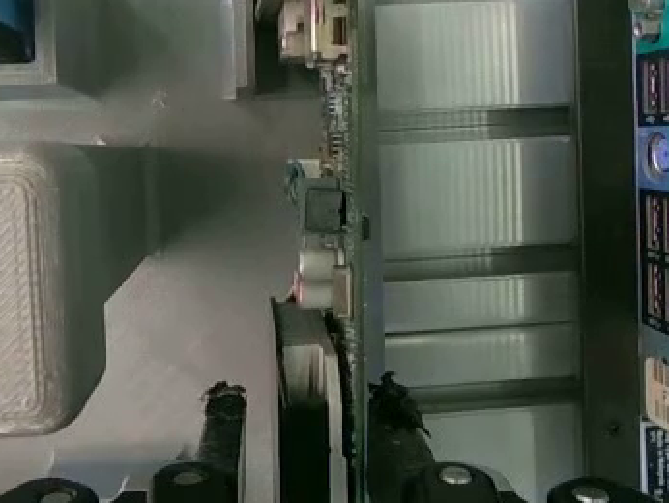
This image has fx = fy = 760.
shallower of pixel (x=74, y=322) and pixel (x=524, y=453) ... pixel (x=74, y=322)
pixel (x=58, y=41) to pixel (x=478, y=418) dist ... 0.156 meters
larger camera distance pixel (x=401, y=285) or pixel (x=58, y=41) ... pixel (x=401, y=285)
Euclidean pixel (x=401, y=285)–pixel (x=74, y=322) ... 0.157 meters
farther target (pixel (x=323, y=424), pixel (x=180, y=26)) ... pixel (x=180, y=26)
